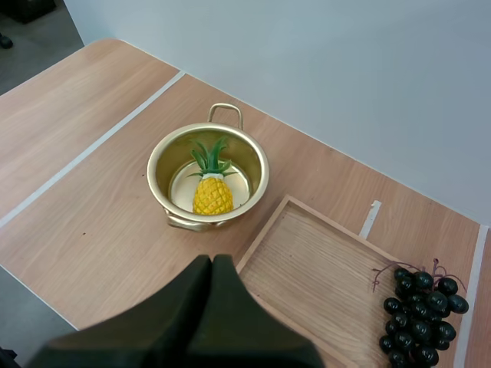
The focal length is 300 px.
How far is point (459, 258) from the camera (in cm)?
44.4
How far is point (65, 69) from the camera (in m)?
0.587
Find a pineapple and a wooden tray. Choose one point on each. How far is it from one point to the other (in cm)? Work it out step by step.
Pineapple: pixel (213, 199), depth ≈ 39.9 cm
Wooden tray: pixel (305, 267), depth ≈ 41.0 cm
Offset across the image ≈ 15.7 cm
Depth offset = 41.0 - 39.9 = 1.1 cm
Total distance = √(offset across the image² + depth offset²) = √(15.7² + 1.1²) = 15.7 cm
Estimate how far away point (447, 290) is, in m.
0.360
